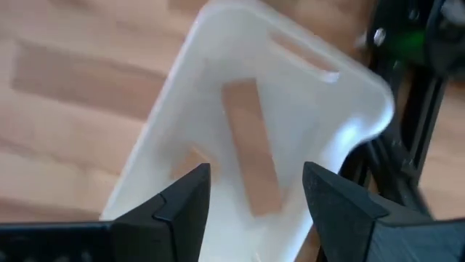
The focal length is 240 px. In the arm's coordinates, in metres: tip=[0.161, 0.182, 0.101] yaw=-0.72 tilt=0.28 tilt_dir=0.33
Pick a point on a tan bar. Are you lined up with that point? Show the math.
Tan bar: pixel (250, 145)
Spot straight below the gripper: (231, 136)
Offset right in the picture ≈ 0.018 m
Offset up in the picture ≈ -0.010 m
Picture right, in the arm's axes = (cos(yaw), sin(yaw)) = (cos(-0.72), sin(-0.72)) = (0.752, -0.659)
Picture up, in the arm's axes = (-sin(yaw), cos(yaw)) = (0.659, 0.752)
Move = offset right · picture right + offset up · picture up = 0.018 · (0.752, -0.659) + (-0.010) · (0.659, 0.752) = (0.007, -0.019) m
Goal = tip + move = (0.161, 0.182) + (0.007, -0.019) = (0.168, 0.163) m
Distance to move = √(0.007² + (-0.019)²) = 0.02025 m
Lined up (within 0.02 m)? 0.02025 ≥ 0.02, so no
